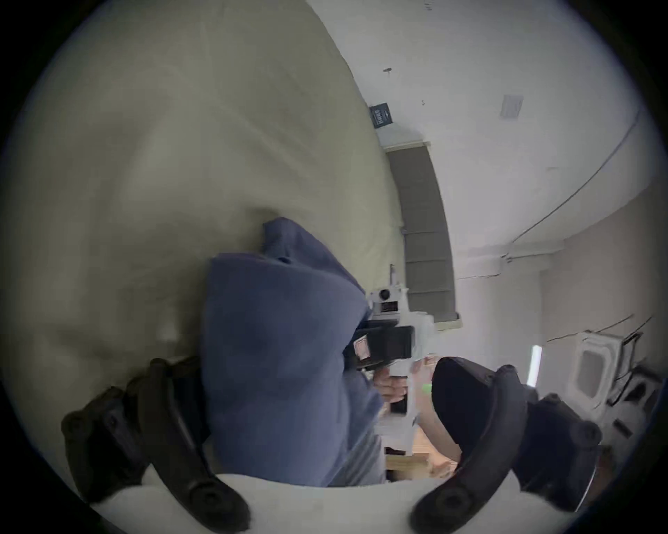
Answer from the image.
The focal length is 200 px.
From where the picture was taken, the spot at (336,106) is about 0.281 meters away.
Looking through the camera, the spot at (371,131) is about 0.711 meters away.
Of the spot at (354,246) and the spot at (423,116), the shallower in depth is the spot at (354,246).
Along the camera's viewing axis, the spot at (292,98) is 0.144 meters out.
